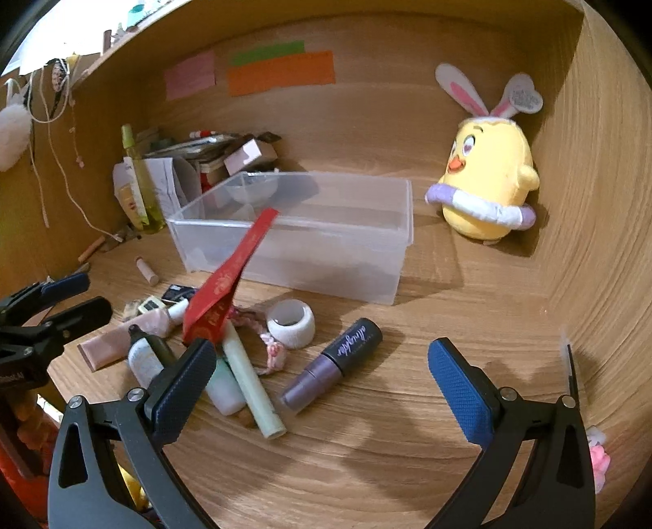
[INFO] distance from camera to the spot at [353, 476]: 12 cm
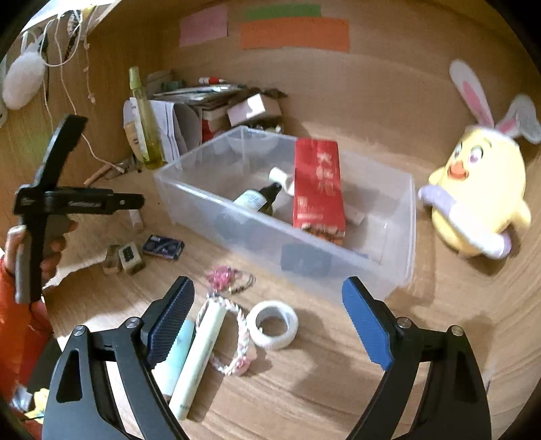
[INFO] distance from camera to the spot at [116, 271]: 20 cm
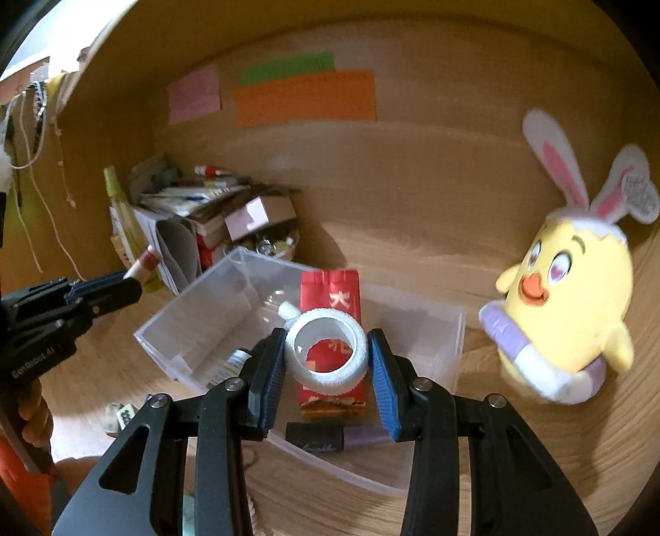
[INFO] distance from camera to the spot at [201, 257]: 35 cm
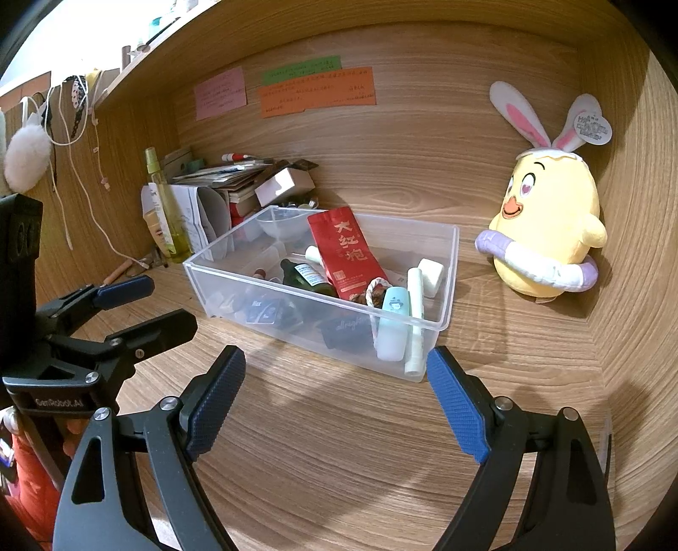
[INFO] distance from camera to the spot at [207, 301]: 28 cm
